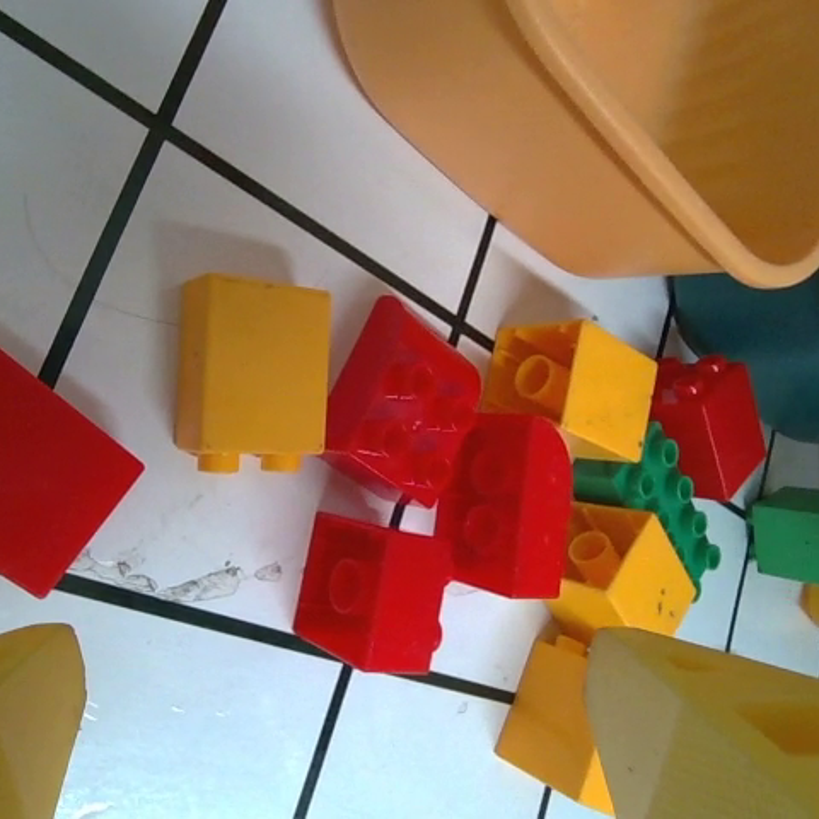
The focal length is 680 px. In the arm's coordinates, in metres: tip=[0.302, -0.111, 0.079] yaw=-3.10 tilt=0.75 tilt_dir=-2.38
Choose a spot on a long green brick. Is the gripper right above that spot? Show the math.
Long green brick: pixel (811, 533)
Where the gripper would land: (152, 567)
Error right in the picture ≈ 0.266 m
Error up in the picture ≈ -0.014 m (as if seen from straight overhead; perspective puts the point's pixel above the landing spot)
Picture right, in the arm's axes = (cos(yaw), sin(yaw)) = (cos(-3.10), sin(-3.10)) = (-0.999, -0.042)
Picture up, in the arm's axes = (-sin(yaw), cos(yaw)) = (0.042, -0.999)
Move = error right * picture right + error up * picture up = 0.266 * (-0.999, -0.042) + (-0.014) * (0.042, -0.999) = (-0.266, 0.003) m
New position = tip + move = (0.302, -0.111) + (-0.266, 0.003) = (0.036, -0.108) m
Length of the move = sqrt((-0.266)^2 + 0.003^2) = 0.266 m
Lined up (within 0.02 m)? 0.266 >= 0.02, so no
